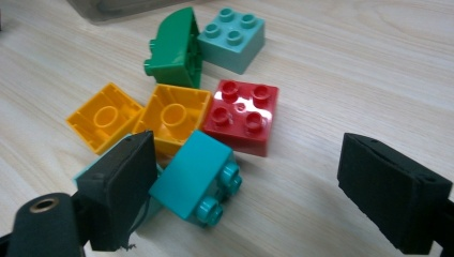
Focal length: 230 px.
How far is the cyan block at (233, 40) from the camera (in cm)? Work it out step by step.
Actual size ≈ 3.3 cm
Opposite edges: (211, 23), (254, 55)
Apparent size = √((254 - 211)² + (55 - 23)²) = 54 px
Distance from the camera = focal length × actual size / apparent size = 230 × 3.3 / 54 = 14.1 cm
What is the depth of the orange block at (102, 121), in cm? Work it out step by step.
Actual size ≈ 3.2 cm
Opposite edges: (82, 139), (131, 97)
Apparent size = √((131 - 82)² + (139 - 97)²) = 65 px
Distance from the camera = focal length × actual size / apparent size = 230 × 3.2 / 65 = 11.3 cm
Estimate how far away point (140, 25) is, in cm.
19.1
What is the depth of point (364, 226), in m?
0.101
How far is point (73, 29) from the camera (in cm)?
20.3
